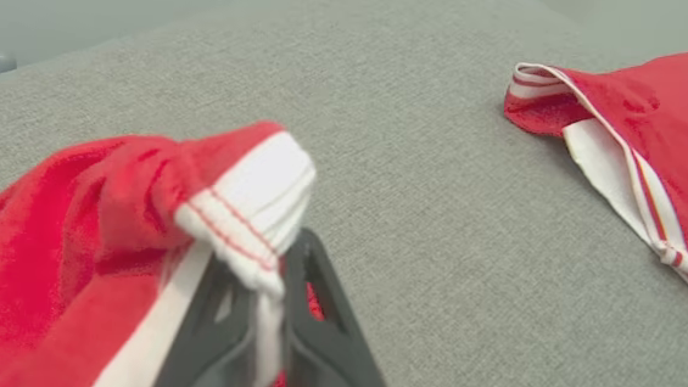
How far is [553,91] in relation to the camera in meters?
0.34

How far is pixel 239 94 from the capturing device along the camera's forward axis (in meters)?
0.30

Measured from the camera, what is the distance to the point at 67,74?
0.28m

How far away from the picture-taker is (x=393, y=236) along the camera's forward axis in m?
0.27

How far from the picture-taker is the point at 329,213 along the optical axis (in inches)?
10.37

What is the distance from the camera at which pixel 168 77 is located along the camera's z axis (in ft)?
0.98

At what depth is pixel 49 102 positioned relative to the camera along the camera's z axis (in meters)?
0.26

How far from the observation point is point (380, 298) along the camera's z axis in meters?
0.24

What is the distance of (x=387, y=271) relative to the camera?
25.0 centimetres
